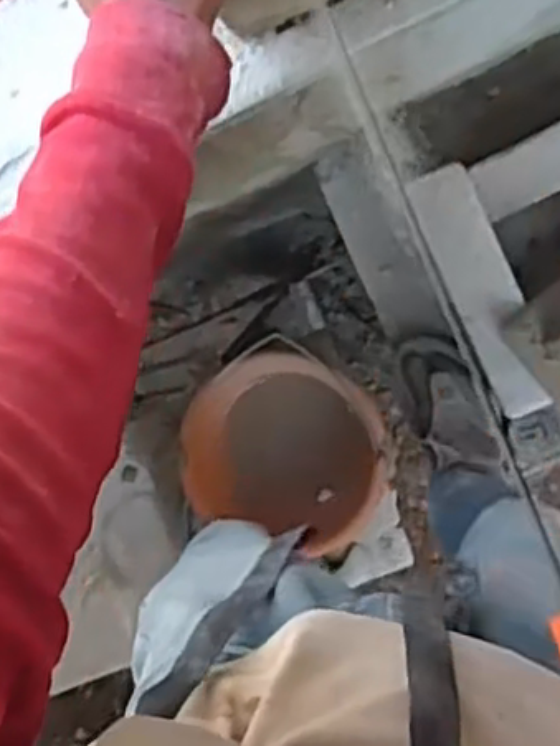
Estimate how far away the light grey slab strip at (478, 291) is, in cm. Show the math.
Edge pixels: (432, 172), (536, 411)
Real size ≈ 30.0 cm
Apparent size = √((536 − 432)² + (411 − 172)²) = 261 px
Focal length ≈ 1050 px
Distance from the camera = focal length × real size / apparent size = 1050 × 30.0 / 261 = 120.7 cm
